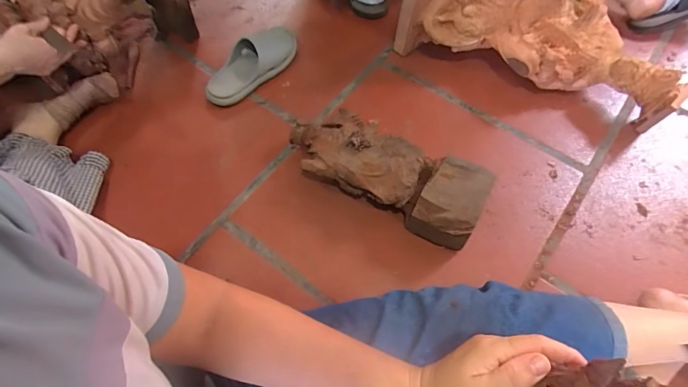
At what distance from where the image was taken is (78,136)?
0.79m

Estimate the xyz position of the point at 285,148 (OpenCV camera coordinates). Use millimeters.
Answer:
(-119, -91, 808)

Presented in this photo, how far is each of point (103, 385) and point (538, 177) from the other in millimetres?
773

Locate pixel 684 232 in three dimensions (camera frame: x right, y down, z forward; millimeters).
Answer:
(618, 70, 720)

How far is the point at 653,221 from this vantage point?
0.73 m

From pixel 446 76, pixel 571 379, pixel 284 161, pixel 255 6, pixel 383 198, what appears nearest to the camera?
pixel 571 379

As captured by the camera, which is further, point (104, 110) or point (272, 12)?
point (272, 12)

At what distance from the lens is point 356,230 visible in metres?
0.73

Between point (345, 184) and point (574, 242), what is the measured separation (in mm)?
431

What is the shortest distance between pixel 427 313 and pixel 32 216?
1.185ft

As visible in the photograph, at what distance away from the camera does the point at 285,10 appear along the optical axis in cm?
100.0

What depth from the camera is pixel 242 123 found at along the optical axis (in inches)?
33.15

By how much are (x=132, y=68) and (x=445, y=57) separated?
0.72 m

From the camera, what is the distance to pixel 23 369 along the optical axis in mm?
191

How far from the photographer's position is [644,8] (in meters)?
0.90

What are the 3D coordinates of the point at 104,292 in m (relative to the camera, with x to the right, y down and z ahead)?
(-0.145, 0.059, 0.240)

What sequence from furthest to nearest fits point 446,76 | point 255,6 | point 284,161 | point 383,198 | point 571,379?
point 255,6, point 446,76, point 284,161, point 383,198, point 571,379

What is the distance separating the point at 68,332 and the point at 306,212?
21.65 inches

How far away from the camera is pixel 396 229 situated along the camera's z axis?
0.72 m

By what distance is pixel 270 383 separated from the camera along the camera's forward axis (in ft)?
1.20

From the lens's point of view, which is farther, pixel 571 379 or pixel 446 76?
pixel 446 76

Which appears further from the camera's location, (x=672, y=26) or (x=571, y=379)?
(x=672, y=26)

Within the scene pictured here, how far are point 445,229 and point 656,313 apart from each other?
11.59 inches
